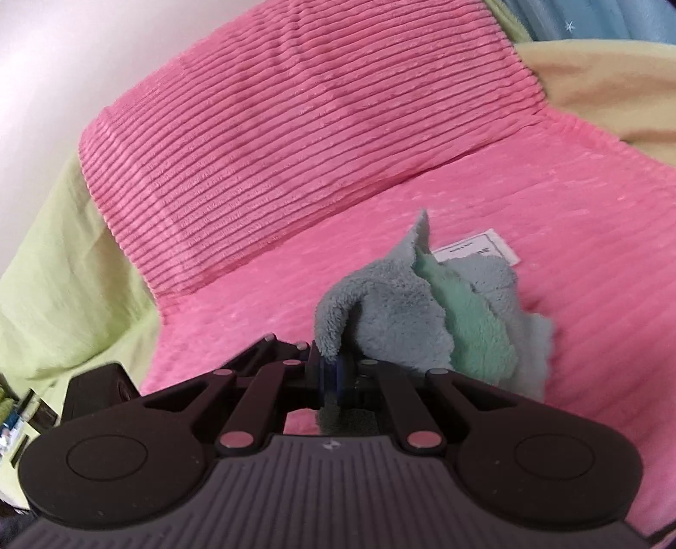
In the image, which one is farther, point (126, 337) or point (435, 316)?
point (126, 337)

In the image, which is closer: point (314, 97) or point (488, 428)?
point (488, 428)

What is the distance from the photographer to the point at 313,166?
19.28 inches

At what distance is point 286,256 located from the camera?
0.49 metres

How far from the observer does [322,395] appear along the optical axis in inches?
3.68

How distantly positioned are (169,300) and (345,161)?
42.7 cm

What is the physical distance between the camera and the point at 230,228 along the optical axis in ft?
1.72

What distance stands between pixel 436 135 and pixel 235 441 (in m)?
0.53

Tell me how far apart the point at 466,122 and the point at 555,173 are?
0.667ft

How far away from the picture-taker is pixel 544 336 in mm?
150

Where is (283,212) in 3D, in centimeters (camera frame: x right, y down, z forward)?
(-9.1, -10.3, 51.7)

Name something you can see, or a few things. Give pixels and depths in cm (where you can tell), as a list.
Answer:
- cloth (428, 317): 11.6 cm
- white paper slip (480, 248)
- pink ribbed cushion (295, 124): 46.9 cm

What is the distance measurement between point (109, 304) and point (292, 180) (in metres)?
0.51

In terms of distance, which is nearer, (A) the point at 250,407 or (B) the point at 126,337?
(A) the point at 250,407

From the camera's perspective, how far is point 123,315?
62.1cm

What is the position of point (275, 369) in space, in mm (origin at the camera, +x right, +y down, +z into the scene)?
(-19, 29, 93)

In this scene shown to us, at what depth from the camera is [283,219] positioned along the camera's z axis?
1.719ft

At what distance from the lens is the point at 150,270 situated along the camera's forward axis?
549 mm
